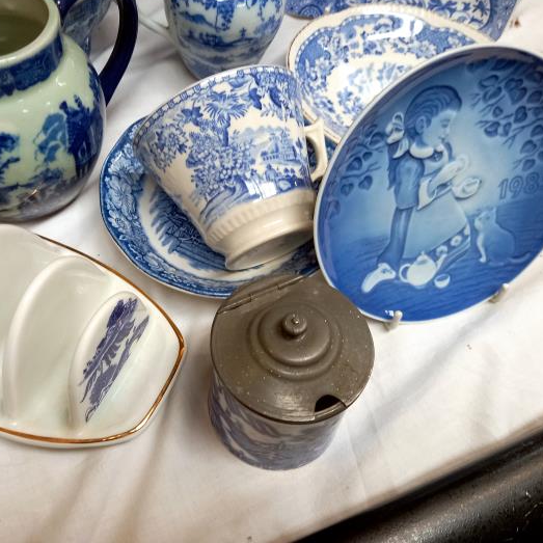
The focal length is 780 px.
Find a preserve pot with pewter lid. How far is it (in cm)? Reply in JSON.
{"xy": [286, 368], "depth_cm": 30.7}
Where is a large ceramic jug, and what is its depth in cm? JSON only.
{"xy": [1, 86], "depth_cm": 36.0}
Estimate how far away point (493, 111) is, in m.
0.361
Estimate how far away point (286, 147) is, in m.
0.389
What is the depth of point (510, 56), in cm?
33.8
